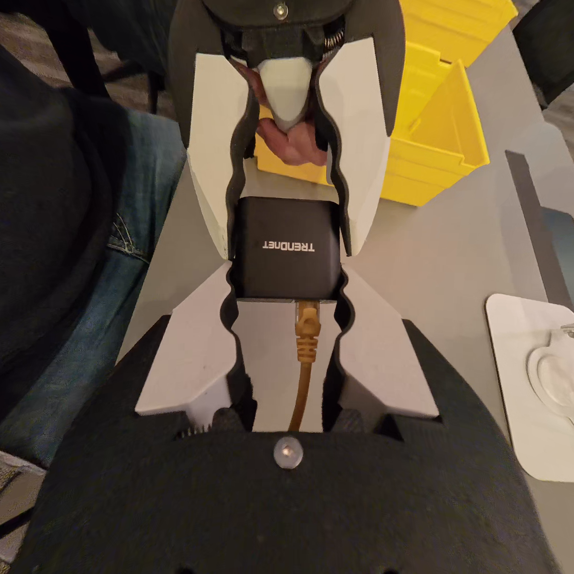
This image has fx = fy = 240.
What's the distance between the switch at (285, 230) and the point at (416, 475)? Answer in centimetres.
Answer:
About 10 centimetres, straight-line.
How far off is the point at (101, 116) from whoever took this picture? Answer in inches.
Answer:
The depth is 12 inches.
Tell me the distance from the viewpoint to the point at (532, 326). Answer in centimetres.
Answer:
I'd say 35 centimetres.
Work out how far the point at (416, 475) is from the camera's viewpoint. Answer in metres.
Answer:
Its depth is about 0.05 metres.
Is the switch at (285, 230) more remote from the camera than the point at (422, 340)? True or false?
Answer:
True
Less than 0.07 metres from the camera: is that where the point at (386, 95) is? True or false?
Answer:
False
